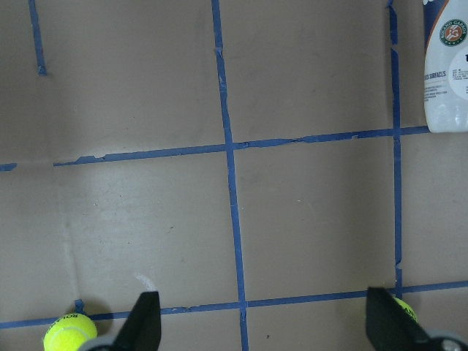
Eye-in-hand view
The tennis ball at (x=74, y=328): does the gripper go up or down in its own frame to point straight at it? Down.
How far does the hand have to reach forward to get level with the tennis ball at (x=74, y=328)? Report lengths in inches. 11.3 in.
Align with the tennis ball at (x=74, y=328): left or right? Left.
